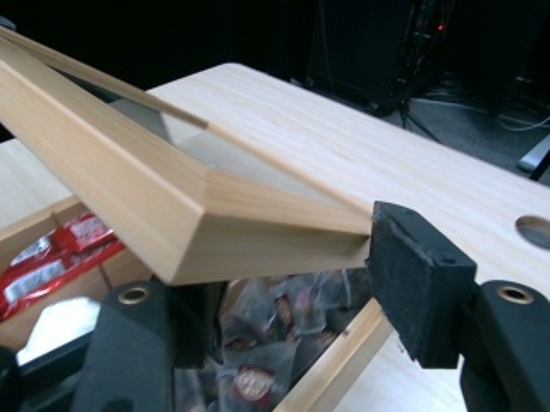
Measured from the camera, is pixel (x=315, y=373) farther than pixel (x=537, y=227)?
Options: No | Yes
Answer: No
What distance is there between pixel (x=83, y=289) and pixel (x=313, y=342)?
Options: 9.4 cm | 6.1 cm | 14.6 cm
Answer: 14.6 cm
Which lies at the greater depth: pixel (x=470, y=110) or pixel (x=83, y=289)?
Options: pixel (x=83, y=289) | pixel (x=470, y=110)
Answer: pixel (x=470, y=110)
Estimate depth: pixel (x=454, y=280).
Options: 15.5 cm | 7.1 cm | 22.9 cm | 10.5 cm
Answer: 7.1 cm
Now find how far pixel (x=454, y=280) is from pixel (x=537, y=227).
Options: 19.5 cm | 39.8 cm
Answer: 39.8 cm
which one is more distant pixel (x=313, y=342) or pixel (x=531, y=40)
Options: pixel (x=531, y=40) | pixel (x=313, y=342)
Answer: pixel (x=531, y=40)
